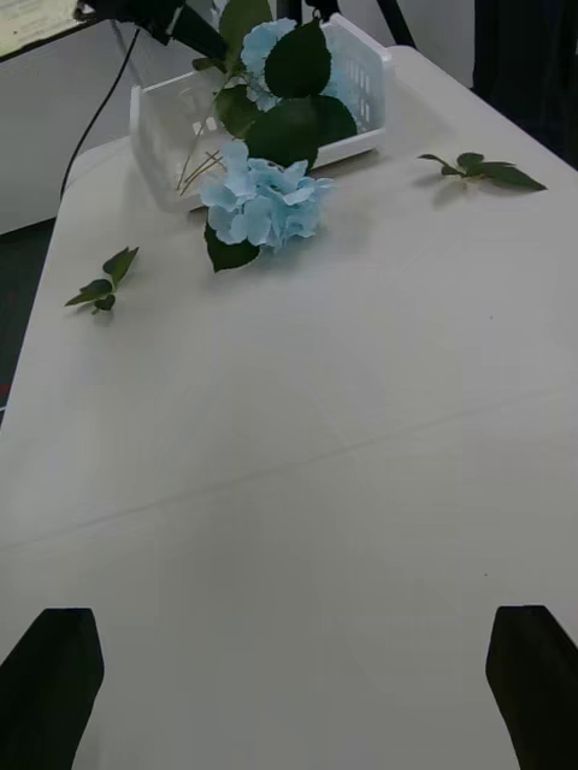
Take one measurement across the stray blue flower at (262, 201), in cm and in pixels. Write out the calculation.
True size ≈ 14.1 cm
Edge pixels: (210, 186), (320, 218)
Size in pixels = sqrt((320 - 210)^2 + (218 - 186)^2) = 115 px
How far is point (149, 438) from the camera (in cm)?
45.8
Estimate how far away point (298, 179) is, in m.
0.533
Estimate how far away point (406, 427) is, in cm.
39.9
